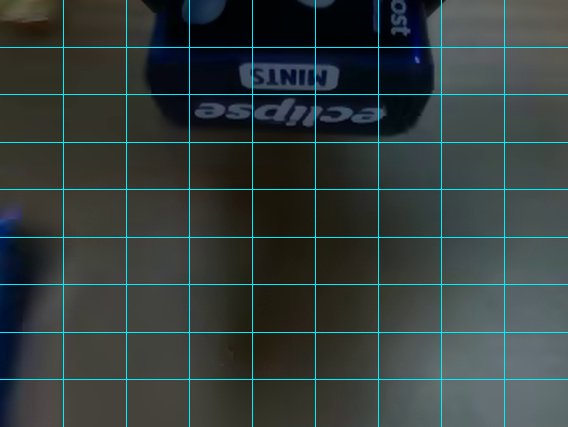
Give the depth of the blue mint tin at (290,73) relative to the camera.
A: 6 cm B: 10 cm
A
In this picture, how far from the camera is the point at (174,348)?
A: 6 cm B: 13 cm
B
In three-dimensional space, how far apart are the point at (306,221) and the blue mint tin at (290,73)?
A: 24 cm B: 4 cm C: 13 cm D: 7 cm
D
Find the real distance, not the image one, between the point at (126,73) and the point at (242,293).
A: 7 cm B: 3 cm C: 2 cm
A
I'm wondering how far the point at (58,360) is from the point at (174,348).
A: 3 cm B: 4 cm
A
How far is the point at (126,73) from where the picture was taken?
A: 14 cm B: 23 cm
A
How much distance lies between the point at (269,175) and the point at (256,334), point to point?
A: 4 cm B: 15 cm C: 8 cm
A
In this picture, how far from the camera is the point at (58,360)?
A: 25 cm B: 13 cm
B
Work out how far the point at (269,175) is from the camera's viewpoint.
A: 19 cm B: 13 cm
B
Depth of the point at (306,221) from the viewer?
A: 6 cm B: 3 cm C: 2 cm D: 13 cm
D
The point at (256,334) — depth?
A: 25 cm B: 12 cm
B
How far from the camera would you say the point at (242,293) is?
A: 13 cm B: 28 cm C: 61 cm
A
